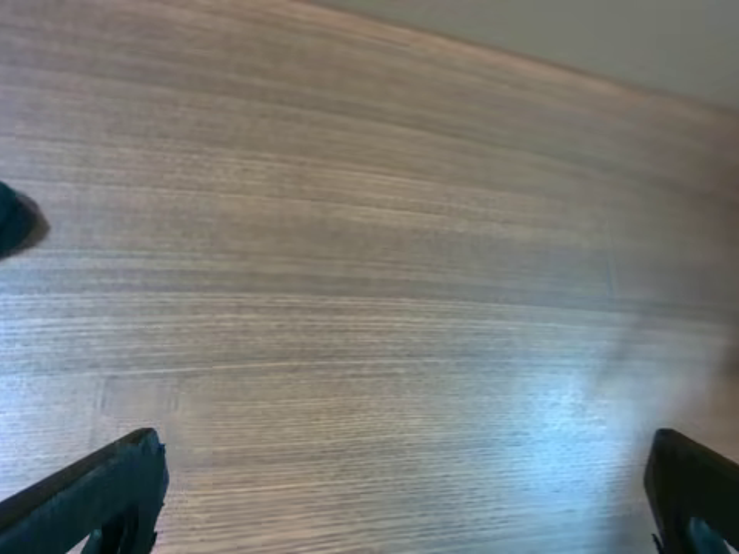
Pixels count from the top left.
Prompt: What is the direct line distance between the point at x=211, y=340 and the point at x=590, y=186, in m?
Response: 0.333

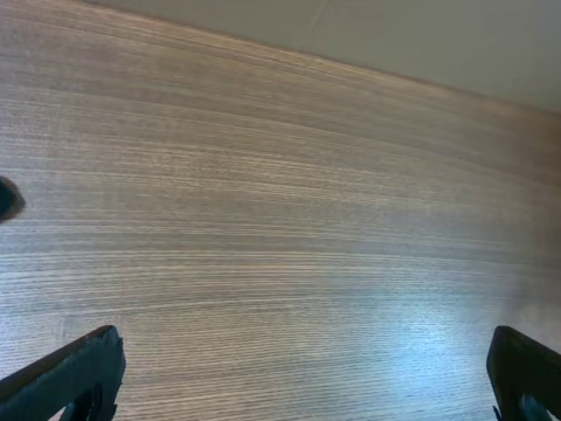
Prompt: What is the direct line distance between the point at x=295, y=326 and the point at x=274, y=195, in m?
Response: 0.121

